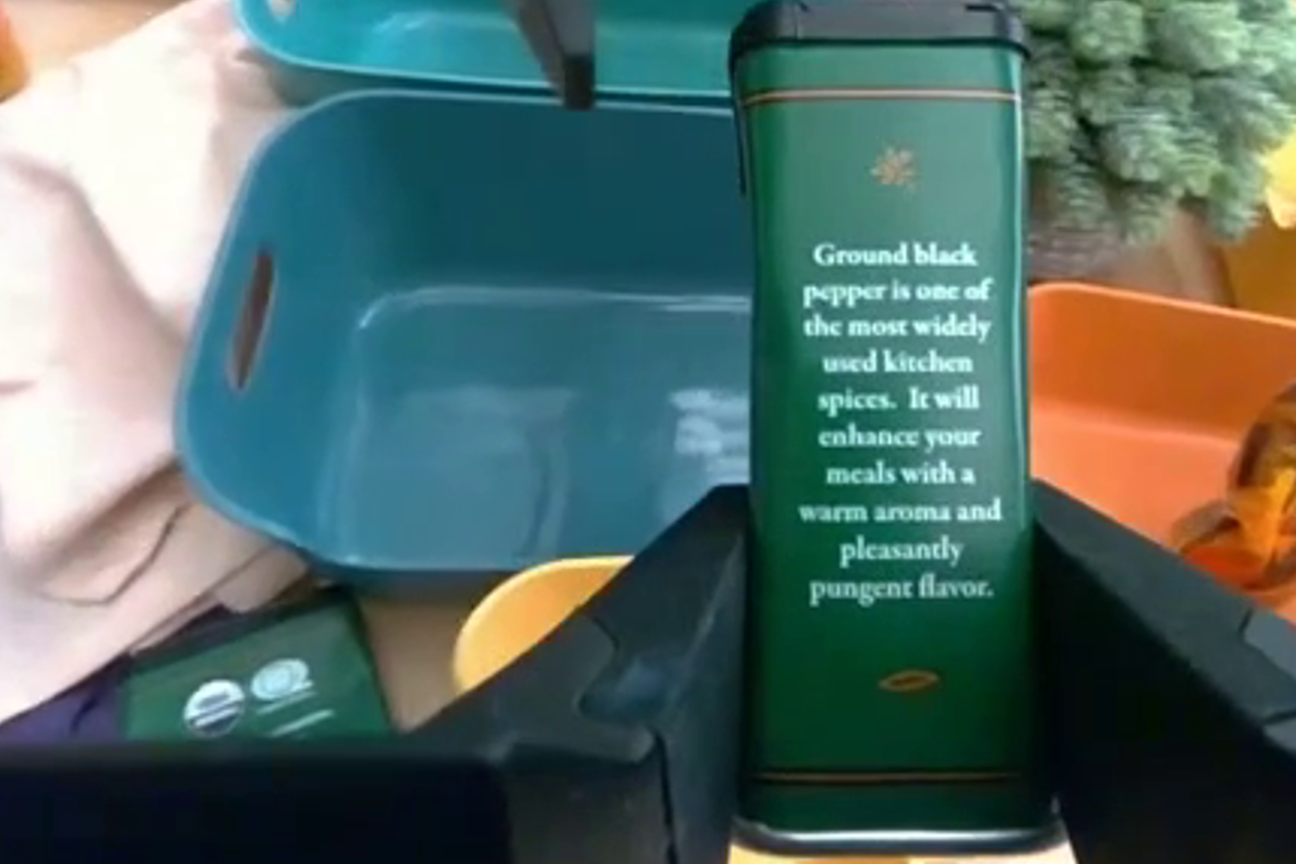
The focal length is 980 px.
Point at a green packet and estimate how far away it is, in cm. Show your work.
Position in the image: (267, 678)
Edges: (127, 680), (371, 661)
Apparent span = sqrt((371 - 127)^2 + (680 - 661)^2) = 245 px
Real span: about 5.9 cm
Depth = focal length * real span / apparent span = 980 * 5.9 / 245 = 23.6 cm
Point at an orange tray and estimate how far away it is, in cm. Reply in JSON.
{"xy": [1158, 370], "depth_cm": 34.2}
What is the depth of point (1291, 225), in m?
0.351
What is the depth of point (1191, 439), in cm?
35.8
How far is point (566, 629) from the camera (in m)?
0.071
